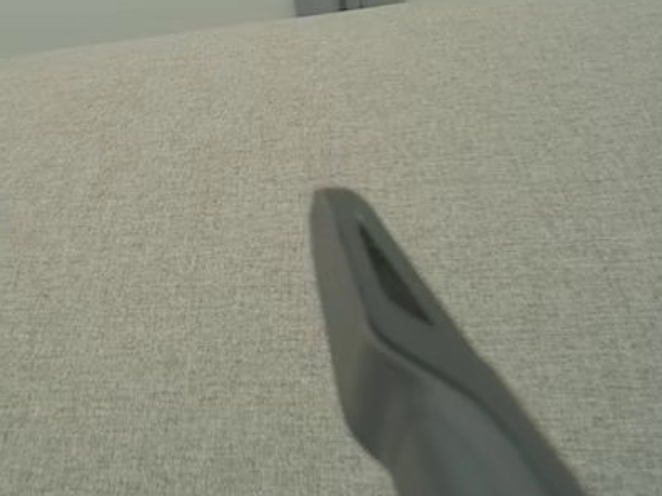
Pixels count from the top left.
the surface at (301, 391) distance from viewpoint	0.283 m
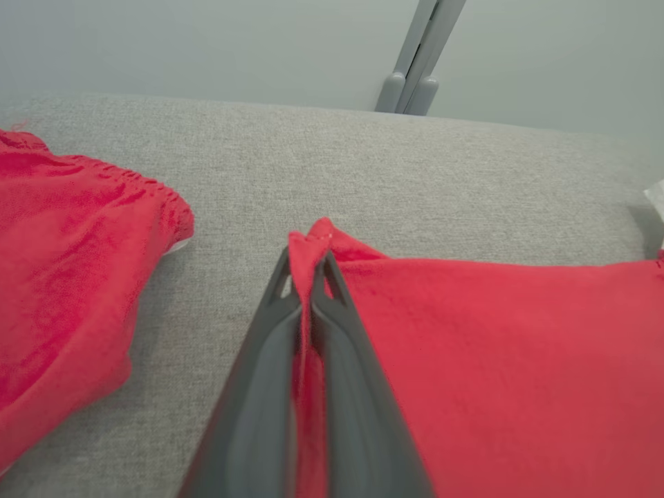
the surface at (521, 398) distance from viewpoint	0.147 m
